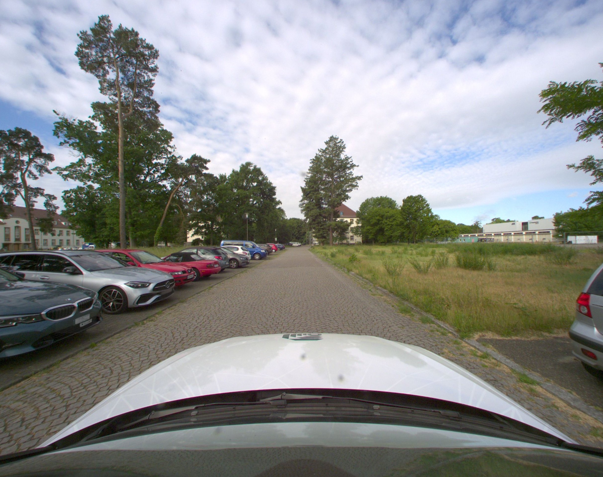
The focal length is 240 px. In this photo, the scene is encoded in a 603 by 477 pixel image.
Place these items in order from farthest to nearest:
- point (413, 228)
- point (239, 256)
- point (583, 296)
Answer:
1. point (413, 228)
2. point (239, 256)
3. point (583, 296)

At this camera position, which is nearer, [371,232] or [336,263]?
[336,263]

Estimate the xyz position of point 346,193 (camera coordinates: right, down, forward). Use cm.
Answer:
(1174, -1160, 6342)

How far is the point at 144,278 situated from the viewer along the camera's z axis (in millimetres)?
5860

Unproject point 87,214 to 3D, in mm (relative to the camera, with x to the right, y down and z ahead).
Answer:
(-52552, -5786, 58671)

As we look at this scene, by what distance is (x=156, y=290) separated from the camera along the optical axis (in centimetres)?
603

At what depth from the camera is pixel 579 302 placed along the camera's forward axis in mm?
2494

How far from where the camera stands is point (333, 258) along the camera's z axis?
2096 centimetres

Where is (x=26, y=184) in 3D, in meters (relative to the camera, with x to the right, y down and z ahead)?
(-47.11, -9.16, 40.91)

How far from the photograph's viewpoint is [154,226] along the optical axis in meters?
46.3

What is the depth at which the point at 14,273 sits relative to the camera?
441 cm

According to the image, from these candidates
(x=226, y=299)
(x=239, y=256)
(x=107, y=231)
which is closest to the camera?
(x=226, y=299)

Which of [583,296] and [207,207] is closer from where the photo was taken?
[583,296]

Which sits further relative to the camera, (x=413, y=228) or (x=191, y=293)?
(x=413, y=228)

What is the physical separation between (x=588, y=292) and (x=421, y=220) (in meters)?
52.6

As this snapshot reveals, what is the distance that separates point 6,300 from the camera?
3212mm

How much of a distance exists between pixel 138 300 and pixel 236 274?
24.0 ft

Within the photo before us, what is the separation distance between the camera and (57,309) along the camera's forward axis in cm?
351

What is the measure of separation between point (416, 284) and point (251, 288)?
17.3ft

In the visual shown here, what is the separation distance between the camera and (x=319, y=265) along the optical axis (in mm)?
16284

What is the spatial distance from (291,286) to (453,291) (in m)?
4.71

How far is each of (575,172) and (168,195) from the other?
199 ft

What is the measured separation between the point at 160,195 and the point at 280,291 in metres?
49.6
